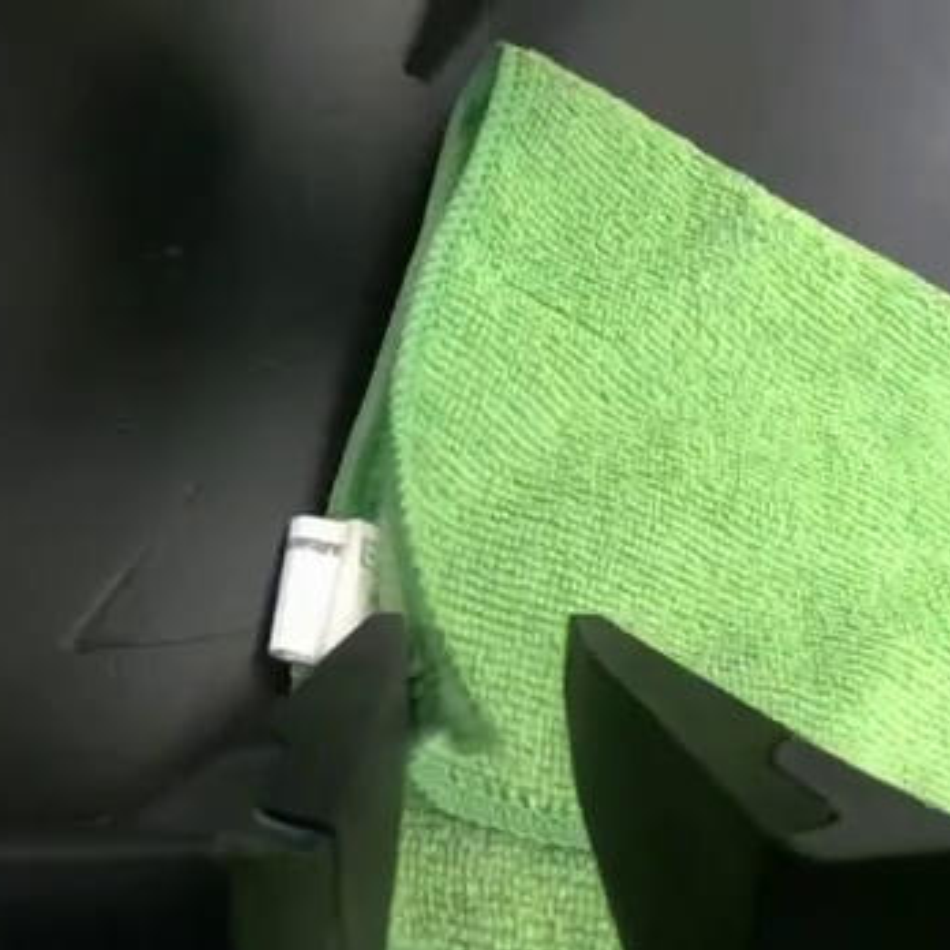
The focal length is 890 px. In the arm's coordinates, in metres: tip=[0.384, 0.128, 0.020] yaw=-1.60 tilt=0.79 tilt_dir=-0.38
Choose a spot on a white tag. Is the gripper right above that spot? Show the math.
White tag: at (315, 593)
Where the gripper would land: (429, 674)
Gap right in the image ≈ -0.017 m
Gap up in the image ≈ 0.009 m
Image right, in the arm's axes = (cos(yaw), sin(yaw)) = (cos(-1.60), sin(-1.60)) = (-0.029, -1.000)
Image up, in the arm's axes = (-sin(yaw), cos(yaw)) = (1.000, -0.029)
Move = gap right × image right + gap up × image up = -0.017 × (-0.029, -1.000) + 0.009 × (1.000, -0.029) = (0.009, 0.017) m
Target = tip + move = (0.384, 0.128) + (0.009, 0.017) = (0.393, 0.145) m
Length of the move = √(0.009² + 0.017²) = 0.019 m
Lined up (within 0.02 m)? 0.019 < 0.02, so yes
